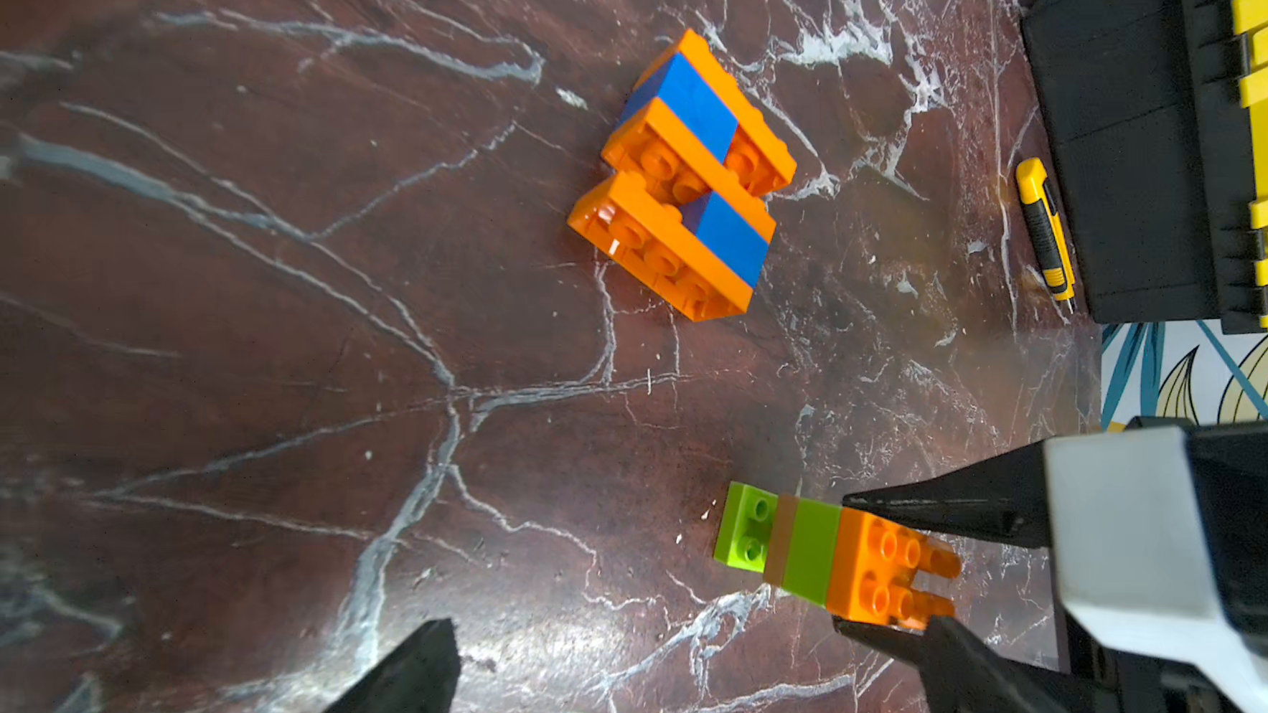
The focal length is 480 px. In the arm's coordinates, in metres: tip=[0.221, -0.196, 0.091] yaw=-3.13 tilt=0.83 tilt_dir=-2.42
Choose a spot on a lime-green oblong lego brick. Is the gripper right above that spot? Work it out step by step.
Lime-green oblong lego brick: pixel (748, 512)
Where the gripper would land: (528, 539)
Gap right in the image: about 0.088 m
Gap up in the image: about -0.003 m
Image right, in the arm's axes = (cos(yaw), sin(yaw)) = (cos(-3.13), sin(-3.13)) = (-1.000, -0.012)
Image up, in the arm's axes = (-sin(yaw), cos(yaw)) = (0.012, -1.000)
Move = gap right * image right + gap up * image up = 0.088 * (-1.000, -0.012) + (-0.003) * (0.012, -1.000) = (-0.088, 0.002) m
New position = tip + move = (0.221, -0.196) + (-0.088, 0.002) = (0.133, -0.194) m
Length of the move = sqrt((-0.088)^2 + 0.002^2) = 0.088 m
Lined up (within 0.02 m)? 0.088 >= 0.02, so no
